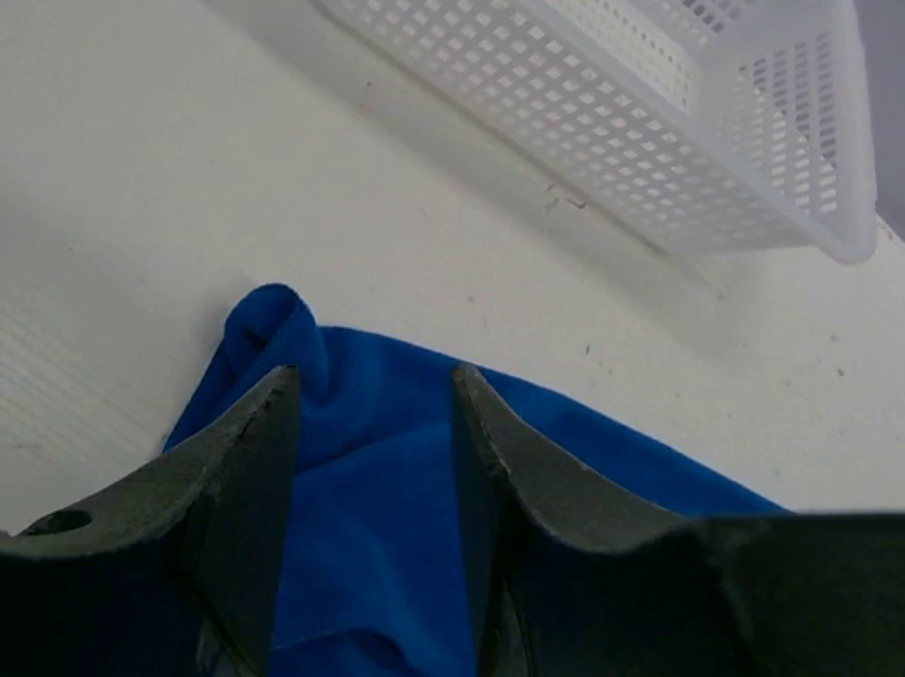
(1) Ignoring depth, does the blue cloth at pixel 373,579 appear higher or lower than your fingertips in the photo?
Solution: lower
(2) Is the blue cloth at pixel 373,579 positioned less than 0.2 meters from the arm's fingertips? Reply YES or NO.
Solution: YES
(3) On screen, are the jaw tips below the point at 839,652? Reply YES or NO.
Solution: NO
